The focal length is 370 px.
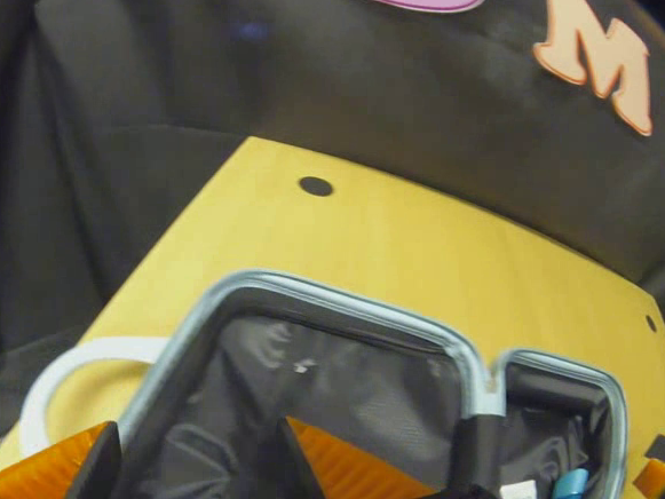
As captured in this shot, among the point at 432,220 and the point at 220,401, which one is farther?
the point at 432,220

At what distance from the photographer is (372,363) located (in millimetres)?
266

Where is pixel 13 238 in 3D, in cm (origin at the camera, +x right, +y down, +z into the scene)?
(-59.6, -3.9, 50.2)

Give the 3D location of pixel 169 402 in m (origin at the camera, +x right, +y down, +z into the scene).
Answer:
(-0.090, 0.103, 0.181)

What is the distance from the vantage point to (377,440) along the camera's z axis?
218 millimetres

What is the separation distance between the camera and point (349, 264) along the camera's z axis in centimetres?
41.7

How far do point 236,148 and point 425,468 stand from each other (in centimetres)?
60.0

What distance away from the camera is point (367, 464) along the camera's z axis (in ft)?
0.339

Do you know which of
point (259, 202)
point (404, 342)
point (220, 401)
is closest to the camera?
point (220, 401)

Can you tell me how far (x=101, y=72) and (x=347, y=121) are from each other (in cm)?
43.5

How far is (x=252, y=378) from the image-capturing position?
0.739 feet

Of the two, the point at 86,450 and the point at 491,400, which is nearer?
the point at 86,450

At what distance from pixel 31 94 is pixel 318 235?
559mm

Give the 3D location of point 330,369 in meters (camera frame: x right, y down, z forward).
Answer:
(0.002, 0.096, 0.252)

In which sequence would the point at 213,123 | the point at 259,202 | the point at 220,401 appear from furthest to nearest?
the point at 213,123 → the point at 259,202 → the point at 220,401

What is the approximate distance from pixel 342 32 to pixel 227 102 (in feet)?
0.785

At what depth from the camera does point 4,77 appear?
1.151 feet

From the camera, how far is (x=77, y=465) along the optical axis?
0.242 feet

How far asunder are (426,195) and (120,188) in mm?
587

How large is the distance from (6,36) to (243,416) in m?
0.682

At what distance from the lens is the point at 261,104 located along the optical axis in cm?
56.1

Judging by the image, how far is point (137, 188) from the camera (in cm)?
65.4

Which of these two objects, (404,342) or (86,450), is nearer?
(86,450)
